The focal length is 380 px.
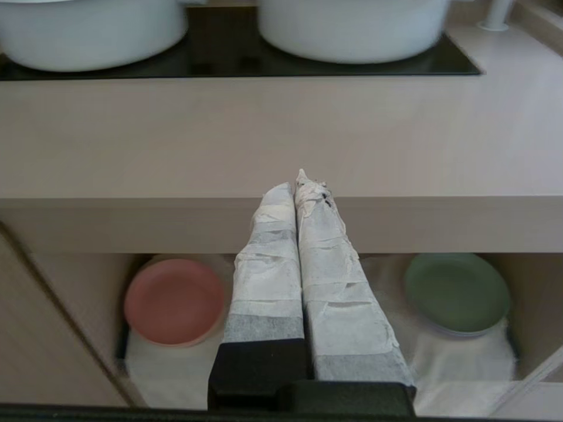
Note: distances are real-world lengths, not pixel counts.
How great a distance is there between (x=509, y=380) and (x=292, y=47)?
71.1cm

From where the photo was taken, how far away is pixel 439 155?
43.6 cm

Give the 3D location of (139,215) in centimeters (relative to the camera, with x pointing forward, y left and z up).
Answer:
(39.7, 15.1, -0.5)

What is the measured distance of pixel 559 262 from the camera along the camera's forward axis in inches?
24.76

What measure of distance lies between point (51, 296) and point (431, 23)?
2.241 feet

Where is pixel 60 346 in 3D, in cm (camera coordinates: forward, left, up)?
(58.4, 35.3, -21.6)

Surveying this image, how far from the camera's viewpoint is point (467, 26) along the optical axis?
2.342 feet

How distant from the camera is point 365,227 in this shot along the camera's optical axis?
415 mm

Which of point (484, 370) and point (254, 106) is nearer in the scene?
point (254, 106)

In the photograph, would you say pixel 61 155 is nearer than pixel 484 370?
Yes

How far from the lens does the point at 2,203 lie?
0.382 metres

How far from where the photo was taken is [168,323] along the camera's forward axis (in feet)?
2.380

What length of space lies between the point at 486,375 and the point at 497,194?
0.481m

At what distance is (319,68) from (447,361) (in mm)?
578

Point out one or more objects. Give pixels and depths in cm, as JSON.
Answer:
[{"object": "pink plate", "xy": [175, 301], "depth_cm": 76.0}, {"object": "green plate", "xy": [457, 292], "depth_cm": 77.2}]

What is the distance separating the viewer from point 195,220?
405 millimetres

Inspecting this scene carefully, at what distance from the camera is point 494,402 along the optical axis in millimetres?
740

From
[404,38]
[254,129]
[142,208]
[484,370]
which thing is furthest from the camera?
[484,370]
